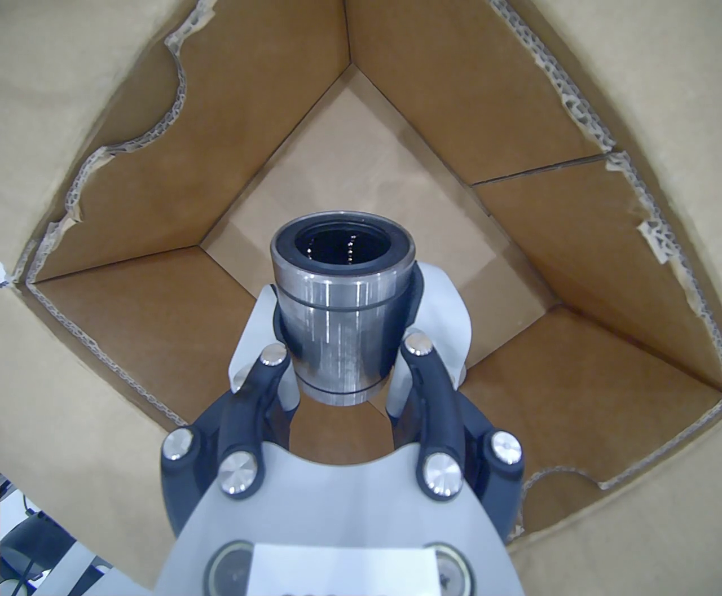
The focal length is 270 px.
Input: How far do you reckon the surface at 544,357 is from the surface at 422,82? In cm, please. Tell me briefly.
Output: The surface at 422,82 lies at a distance from the surface at 544,357 of about 23.5 centimeters.
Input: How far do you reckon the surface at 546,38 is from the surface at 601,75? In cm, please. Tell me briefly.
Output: The surface at 601,75 lies at a distance from the surface at 546,38 of about 2.2 centimeters.
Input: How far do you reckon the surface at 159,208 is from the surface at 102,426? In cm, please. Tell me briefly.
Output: The surface at 102,426 lies at a distance from the surface at 159,208 of about 12.8 centimeters.
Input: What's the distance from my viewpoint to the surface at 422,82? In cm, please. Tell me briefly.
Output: In camera coordinates, the surface at 422,82 has a depth of 15.7 centimeters.
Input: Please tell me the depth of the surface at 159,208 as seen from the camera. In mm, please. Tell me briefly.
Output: From the viewpoint of this photo, the surface at 159,208 is 167 millimeters away.
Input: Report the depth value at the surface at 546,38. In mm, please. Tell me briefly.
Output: The surface at 546,38 sits 79 millimeters from the camera.
